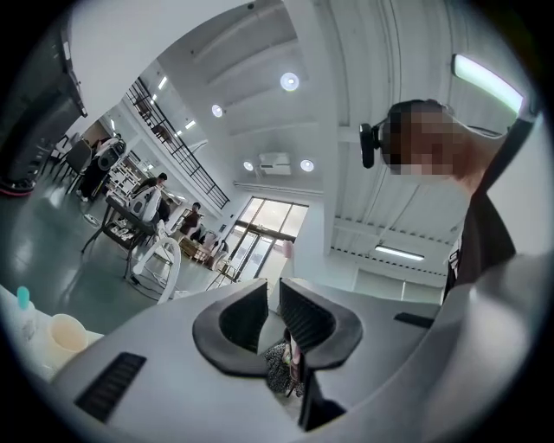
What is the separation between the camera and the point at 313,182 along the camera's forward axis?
5859 mm

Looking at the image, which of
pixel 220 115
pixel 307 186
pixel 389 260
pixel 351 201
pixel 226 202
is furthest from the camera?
pixel 226 202

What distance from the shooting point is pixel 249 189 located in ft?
23.462

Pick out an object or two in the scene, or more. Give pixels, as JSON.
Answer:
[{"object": "cup", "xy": [63, 334]}]

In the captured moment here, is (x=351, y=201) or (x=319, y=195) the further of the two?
(x=319, y=195)

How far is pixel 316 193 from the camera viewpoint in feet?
18.000

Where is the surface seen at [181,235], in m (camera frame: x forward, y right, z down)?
(2.546, -2.099, 0.412)

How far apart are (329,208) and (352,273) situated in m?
2.923

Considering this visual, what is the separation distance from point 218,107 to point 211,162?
9.344 ft

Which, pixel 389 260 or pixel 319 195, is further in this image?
pixel 319 195

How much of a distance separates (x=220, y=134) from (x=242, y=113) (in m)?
1.810

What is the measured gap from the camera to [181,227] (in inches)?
100.76

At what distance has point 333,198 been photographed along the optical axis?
6.605ft

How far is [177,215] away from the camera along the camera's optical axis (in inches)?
291.14

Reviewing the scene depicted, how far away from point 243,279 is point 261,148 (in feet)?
19.260

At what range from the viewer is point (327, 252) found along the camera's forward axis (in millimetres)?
4086

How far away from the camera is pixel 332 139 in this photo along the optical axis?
4.094 ft

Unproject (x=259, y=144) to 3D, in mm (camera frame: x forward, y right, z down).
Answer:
(5662, -751, -3417)
